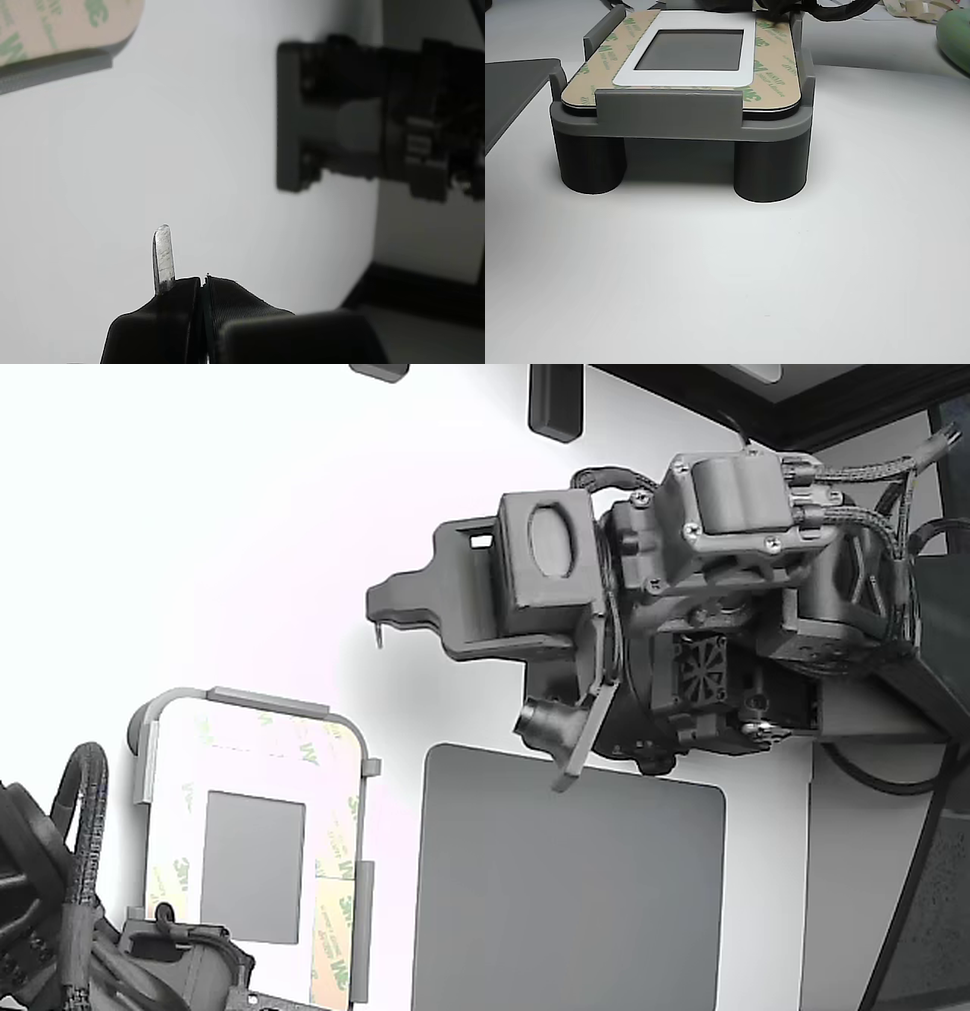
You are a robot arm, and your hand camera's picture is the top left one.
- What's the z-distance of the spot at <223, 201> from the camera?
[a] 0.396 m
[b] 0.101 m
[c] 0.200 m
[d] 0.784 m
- a
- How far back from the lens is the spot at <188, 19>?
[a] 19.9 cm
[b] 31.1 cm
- b
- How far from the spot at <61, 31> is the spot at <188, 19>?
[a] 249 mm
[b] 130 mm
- b
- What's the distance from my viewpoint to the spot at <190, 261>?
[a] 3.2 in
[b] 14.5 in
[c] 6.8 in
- b
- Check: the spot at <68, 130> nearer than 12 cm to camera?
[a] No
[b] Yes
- a
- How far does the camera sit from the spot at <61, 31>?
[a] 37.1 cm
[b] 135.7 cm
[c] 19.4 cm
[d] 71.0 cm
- c
